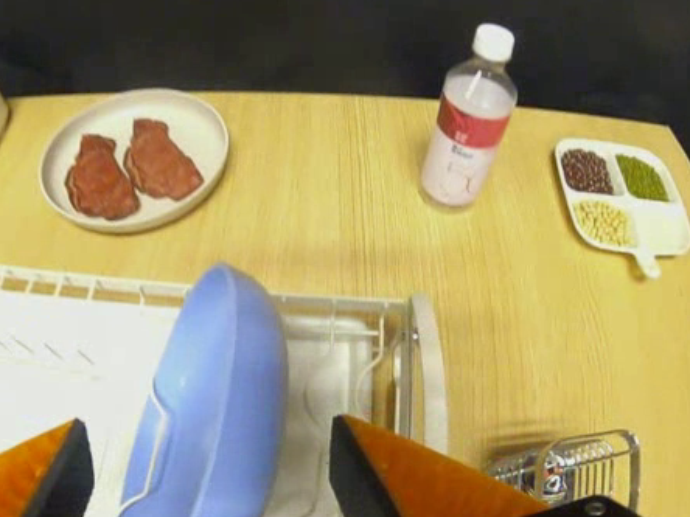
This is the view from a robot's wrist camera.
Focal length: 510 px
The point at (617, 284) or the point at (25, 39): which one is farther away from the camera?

The point at (25, 39).

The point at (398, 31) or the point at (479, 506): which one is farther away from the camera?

The point at (398, 31).

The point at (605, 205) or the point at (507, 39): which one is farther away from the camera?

The point at (605, 205).

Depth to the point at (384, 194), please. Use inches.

18.0 inches.

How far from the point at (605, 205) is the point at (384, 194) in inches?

8.8 inches.

